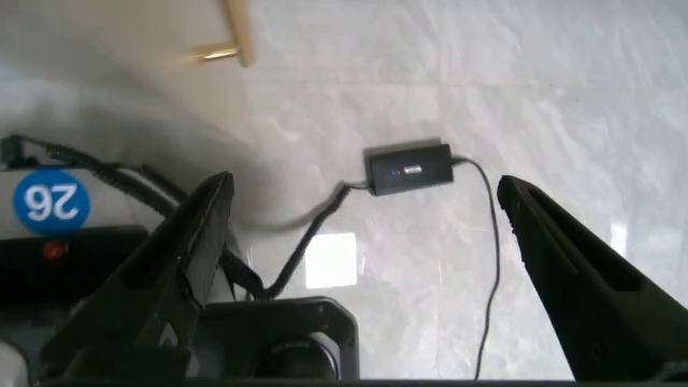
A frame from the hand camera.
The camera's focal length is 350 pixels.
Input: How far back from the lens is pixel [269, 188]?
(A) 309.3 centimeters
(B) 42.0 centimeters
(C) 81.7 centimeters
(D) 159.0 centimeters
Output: C
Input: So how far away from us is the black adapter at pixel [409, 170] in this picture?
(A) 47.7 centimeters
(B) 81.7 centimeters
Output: B
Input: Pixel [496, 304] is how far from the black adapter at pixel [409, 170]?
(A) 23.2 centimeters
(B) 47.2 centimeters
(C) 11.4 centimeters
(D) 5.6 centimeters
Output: B
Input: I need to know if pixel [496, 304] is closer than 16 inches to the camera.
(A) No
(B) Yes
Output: A
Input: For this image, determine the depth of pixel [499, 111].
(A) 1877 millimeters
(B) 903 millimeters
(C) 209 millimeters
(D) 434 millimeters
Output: B
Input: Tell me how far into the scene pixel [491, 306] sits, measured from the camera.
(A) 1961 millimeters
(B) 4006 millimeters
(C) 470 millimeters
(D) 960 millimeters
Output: D
